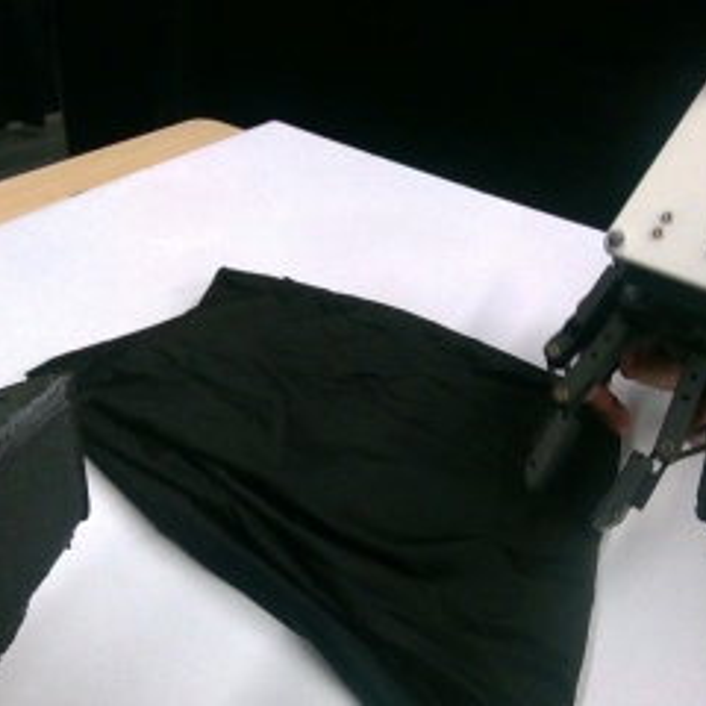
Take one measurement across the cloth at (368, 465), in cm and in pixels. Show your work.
Physical size ≈ 26.7 cm
Edges: (188, 313), (584, 646)
Apparent size = √((584 - 188)² + (646 - 313)²) = 517 px
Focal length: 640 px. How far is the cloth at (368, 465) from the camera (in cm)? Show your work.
Depth = focal length × physical size / apparent size = 640 × 26.7 / 517 = 33.1 cm
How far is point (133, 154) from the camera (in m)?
0.633
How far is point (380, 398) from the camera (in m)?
0.350
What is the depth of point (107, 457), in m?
0.290
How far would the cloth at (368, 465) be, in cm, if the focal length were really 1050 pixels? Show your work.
Depth = focal length × physical size / apparent size = 1050 × 26.7 / 517 = 54.2 cm
